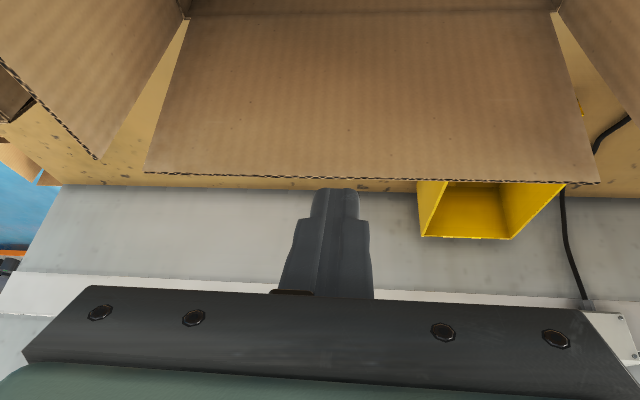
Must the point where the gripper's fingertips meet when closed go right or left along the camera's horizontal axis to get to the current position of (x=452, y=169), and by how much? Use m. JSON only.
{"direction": "right", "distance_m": 0.064}

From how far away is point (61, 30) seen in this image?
156 millimetres

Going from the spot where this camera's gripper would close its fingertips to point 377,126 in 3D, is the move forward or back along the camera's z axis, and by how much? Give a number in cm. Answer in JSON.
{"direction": "forward", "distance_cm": 4.0}

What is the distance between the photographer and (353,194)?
15.2cm

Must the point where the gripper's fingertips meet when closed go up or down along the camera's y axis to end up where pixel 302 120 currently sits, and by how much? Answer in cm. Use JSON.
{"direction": "up", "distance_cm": 5.1}

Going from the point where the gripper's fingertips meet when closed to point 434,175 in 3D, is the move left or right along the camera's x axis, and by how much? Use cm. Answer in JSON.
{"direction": "right", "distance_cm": 5.4}

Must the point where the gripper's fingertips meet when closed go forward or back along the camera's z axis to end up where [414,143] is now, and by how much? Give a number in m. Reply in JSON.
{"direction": "forward", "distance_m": 0.033}

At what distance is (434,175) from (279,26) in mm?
153

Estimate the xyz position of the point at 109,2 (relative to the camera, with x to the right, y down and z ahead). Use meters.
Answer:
(-0.112, -0.105, 0.183)

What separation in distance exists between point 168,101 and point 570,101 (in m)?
0.245

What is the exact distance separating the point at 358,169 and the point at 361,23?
0.381ft

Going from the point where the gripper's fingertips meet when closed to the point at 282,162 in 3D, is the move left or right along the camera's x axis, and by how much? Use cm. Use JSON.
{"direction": "left", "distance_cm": 3.0}

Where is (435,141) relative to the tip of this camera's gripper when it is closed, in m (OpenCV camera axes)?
(0.058, -0.037, 0.033)

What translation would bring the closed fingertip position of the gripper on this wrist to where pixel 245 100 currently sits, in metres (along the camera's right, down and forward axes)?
(-0.055, -0.066, 0.054)

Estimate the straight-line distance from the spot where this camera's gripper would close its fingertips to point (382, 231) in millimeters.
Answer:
444

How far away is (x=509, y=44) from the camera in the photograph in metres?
0.223

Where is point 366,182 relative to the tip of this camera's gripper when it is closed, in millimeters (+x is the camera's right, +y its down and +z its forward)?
(74, -34, 445)

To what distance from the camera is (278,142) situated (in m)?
0.204

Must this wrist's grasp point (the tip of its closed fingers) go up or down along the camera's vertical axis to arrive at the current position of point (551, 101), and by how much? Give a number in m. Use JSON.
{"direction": "up", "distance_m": 0.061}

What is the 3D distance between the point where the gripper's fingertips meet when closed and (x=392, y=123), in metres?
0.072
